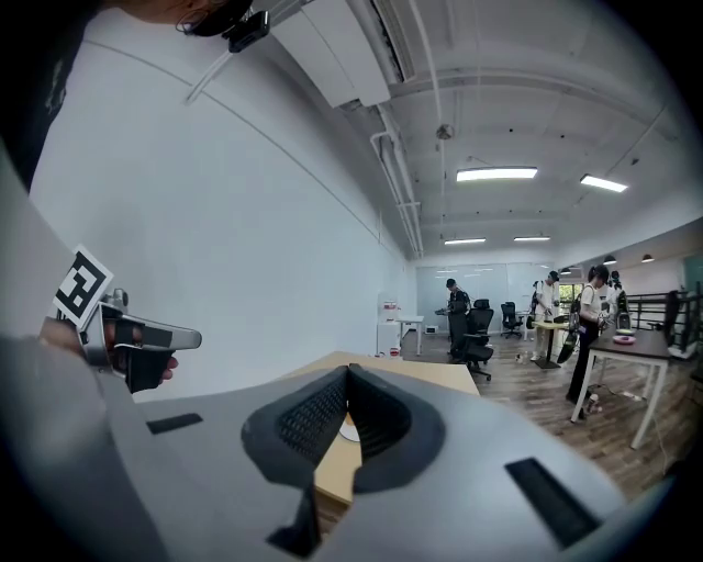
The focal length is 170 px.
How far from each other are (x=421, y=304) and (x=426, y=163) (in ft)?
12.29

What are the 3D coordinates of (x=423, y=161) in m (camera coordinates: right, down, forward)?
(1.205, -2.045, 2.334)

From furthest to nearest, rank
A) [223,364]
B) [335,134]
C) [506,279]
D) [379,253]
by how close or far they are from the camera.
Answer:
1. [506,279]
2. [379,253]
3. [335,134]
4. [223,364]

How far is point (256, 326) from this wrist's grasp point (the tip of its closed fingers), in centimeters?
75.9

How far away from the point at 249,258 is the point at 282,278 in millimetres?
218

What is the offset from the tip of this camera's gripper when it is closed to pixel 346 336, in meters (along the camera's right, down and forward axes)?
(-0.049, 0.454, 1.385)

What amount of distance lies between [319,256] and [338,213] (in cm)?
51.2

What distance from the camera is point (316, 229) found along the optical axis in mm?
1132

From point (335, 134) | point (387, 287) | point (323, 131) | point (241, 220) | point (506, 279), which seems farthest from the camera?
point (506, 279)

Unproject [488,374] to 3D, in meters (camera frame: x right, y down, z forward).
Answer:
(1.798, 1.235, 1.660)

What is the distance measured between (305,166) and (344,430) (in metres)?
1.45

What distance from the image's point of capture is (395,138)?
4.242 ft

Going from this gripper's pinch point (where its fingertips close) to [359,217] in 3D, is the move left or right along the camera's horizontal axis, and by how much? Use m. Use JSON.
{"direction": "right", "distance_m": 0.089}

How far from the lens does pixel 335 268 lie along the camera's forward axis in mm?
1348

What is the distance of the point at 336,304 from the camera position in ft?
4.44

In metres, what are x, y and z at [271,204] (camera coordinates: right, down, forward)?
(-0.426, -0.408, 0.780)

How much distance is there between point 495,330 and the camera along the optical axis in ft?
12.60

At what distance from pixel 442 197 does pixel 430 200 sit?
123.2 centimetres

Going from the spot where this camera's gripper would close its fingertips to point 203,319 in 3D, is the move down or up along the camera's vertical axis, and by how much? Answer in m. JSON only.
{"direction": "down", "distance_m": 0.089}

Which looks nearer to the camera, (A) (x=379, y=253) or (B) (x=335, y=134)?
(B) (x=335, y=134)

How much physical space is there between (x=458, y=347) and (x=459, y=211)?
3635 millimetres

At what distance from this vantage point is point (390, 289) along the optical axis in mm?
2974

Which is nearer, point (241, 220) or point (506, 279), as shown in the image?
point (241, 220)

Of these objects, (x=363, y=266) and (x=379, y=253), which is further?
(x=379, y=253)

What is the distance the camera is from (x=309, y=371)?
34.94 inches

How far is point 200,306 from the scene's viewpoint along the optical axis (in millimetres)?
480

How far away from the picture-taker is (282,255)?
0.86 metres
